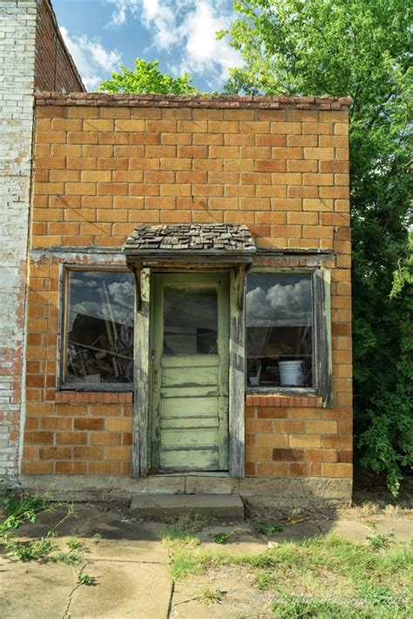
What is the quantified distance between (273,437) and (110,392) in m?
1.88

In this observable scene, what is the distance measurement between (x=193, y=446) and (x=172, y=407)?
0.51 metres

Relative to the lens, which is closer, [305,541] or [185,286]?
[305,541]

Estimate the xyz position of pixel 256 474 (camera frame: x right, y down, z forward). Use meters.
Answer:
(0.55, 1.83, 5.64)

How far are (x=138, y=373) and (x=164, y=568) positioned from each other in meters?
2.11

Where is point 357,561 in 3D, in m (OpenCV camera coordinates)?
(1.27, 2.13, 4.30)

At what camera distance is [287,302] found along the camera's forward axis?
233 inches

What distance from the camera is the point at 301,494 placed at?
5621 millimetres

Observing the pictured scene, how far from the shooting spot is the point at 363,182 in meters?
7.38

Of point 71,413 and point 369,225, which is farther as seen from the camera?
point 369,225

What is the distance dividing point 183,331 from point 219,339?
1.40 feet

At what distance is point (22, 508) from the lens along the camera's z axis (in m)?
5.06

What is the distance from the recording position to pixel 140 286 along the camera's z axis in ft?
18.4

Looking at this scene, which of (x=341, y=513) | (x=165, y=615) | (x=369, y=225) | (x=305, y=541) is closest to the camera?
(x=165, y=615)

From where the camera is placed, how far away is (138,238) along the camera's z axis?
5.27m

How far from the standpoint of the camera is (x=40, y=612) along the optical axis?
3.45 meters

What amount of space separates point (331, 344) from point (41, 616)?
381 cm

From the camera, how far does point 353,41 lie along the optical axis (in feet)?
27.6

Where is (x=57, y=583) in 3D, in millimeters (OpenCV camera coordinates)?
(-1122, 2073, 3852)

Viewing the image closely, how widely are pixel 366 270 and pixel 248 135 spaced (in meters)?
2.34

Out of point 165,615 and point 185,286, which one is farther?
point 185,286

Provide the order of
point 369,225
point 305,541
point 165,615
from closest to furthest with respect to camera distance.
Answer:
point 165,615
point 305,541
point 369,225

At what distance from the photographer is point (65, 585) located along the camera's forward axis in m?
3.83
